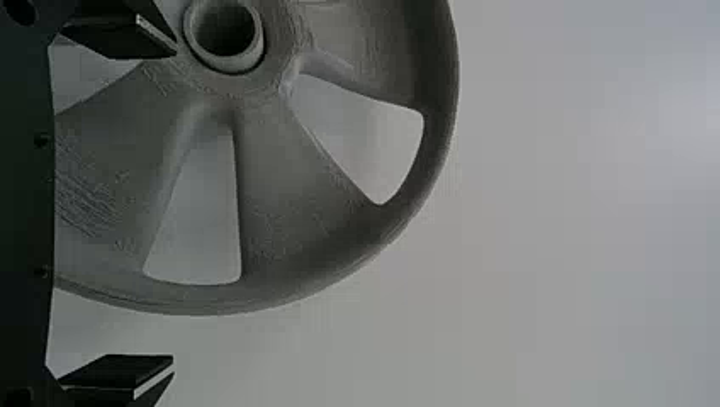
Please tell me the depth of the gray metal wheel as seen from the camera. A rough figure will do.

21 centimeters

